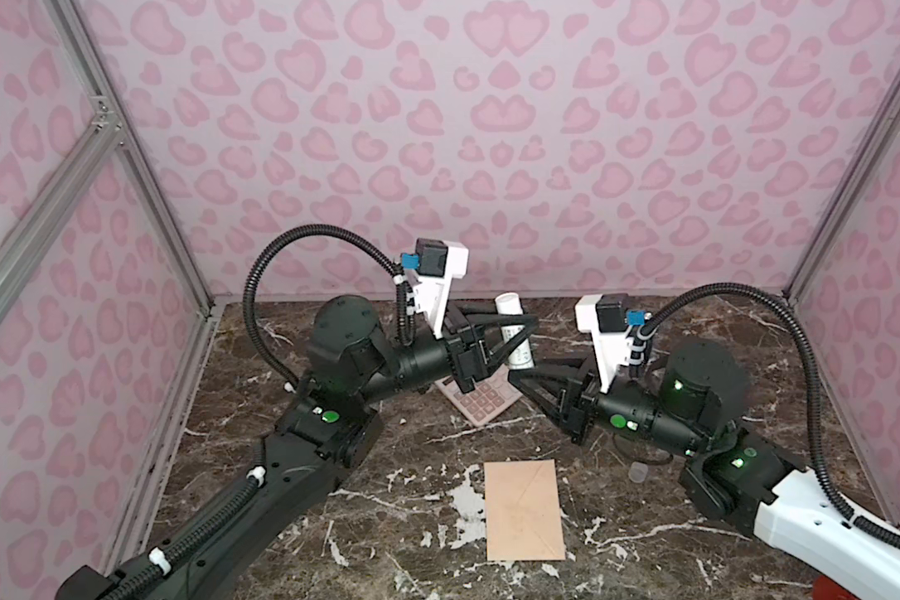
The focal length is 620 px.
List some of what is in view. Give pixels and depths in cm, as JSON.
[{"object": "peach envelope", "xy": [525, 513], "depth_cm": 93.5}]
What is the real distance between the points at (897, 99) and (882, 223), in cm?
19.4
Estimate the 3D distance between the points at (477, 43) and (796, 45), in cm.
46.5
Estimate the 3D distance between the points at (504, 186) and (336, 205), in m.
0.300
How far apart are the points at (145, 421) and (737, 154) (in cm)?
111.4
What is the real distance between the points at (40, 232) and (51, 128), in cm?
18.4
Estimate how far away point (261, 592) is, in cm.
86.7
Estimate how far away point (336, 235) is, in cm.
56.7
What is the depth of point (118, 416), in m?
1.003
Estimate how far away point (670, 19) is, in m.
0.884
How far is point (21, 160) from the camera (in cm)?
79.3
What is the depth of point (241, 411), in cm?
106.5
